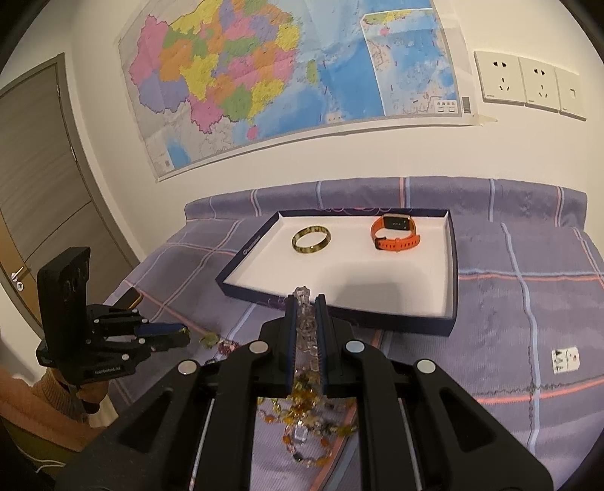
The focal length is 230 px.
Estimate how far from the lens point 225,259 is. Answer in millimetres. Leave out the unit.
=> 401
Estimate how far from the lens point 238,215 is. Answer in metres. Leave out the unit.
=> 0.582
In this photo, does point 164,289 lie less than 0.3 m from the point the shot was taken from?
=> no
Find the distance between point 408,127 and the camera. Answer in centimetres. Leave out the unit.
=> 32.9
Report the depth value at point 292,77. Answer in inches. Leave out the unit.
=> 13.6
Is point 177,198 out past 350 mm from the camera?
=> yes
